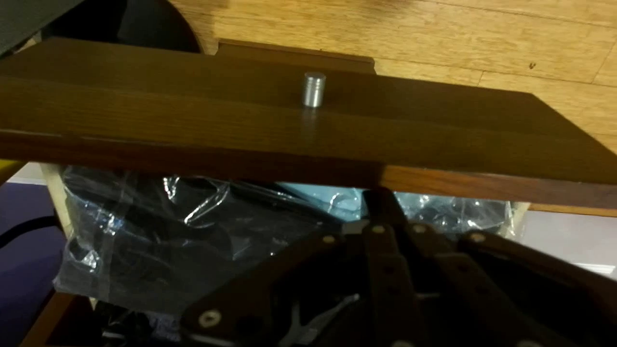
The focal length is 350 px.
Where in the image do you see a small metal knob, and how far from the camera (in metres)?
[315,89], 0.185 metres

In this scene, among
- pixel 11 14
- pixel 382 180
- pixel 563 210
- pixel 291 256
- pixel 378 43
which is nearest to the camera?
pixel 291 256

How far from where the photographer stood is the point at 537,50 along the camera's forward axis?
34.48 inches

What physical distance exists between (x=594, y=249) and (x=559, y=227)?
10.4cm

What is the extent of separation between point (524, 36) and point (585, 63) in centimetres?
19.3

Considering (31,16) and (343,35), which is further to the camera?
(343,35)

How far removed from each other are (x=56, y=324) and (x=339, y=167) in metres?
0.239

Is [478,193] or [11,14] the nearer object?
[478,193]

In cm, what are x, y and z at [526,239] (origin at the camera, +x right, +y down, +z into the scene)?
(63.9, 19.3, 105.2)

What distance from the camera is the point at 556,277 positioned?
0.100m

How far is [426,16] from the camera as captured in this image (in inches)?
32.33

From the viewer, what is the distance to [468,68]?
0.896 metres

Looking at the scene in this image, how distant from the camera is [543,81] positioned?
3.023 feet

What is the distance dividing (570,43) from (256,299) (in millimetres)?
1071

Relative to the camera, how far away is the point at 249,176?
0.151 metres

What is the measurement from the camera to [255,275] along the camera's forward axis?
10.1 centimetres

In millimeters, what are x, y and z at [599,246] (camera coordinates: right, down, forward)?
(874, 216, 1073)

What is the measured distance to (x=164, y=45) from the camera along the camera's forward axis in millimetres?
801
